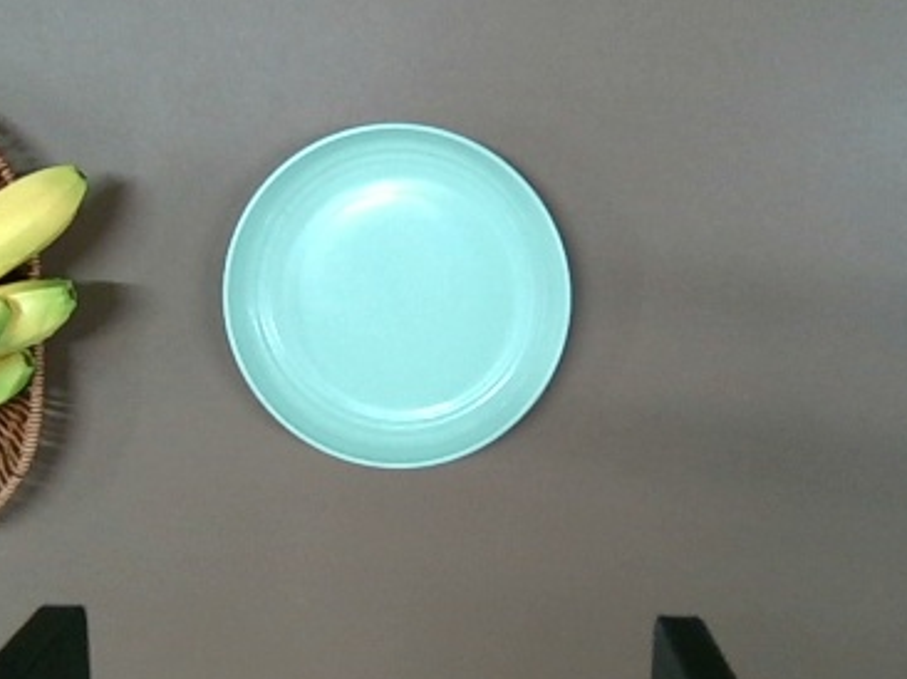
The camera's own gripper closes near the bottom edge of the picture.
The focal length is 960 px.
- The distance from the gripper fingertips to the mint-green plate at pixel (400, 283) is what? (Unit: centimetres)
- Roughly 41.0 cm.
